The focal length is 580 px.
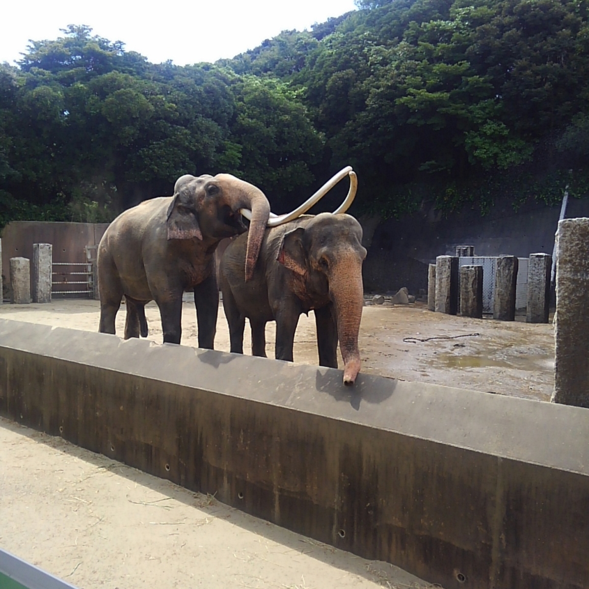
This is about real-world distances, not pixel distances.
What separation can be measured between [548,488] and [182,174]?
18992 mm

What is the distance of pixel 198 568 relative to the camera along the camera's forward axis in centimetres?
250

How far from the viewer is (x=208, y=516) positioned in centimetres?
294

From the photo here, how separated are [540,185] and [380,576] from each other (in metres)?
21.6

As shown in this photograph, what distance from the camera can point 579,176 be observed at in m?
20.6

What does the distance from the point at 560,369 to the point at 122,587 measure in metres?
2.75

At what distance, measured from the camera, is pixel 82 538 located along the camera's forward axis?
9.05 feet

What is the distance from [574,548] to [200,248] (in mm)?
3228

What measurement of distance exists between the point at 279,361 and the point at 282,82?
27.5m

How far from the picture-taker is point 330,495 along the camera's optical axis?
259 cm

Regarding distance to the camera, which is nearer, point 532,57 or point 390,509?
point 390,509

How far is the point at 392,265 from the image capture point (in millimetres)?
24594

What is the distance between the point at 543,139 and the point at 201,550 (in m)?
22.1

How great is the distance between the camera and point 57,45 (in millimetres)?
20562

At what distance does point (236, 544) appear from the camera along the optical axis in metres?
2.67

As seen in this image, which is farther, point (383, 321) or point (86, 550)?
point (383, 321)

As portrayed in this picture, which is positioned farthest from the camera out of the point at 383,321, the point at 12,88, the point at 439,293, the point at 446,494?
the point at 12,88

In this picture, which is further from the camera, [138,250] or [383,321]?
[383,321]

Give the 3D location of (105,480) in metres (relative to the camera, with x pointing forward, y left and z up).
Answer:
(3.38, 1.10, -1.09)

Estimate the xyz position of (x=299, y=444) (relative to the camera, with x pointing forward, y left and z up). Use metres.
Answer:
(2.69, -0.02, -0.70)

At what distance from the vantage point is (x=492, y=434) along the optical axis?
2.20 meters

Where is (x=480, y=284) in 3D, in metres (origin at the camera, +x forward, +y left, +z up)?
(13.04, -4.19, 0.22)

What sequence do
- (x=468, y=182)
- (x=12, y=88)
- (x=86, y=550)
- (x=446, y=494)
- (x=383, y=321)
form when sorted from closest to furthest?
(x=446, y=494)
(x=86, y=550)
(x=383, y=321)
(x=12, y=88)
(x=468, y=182)
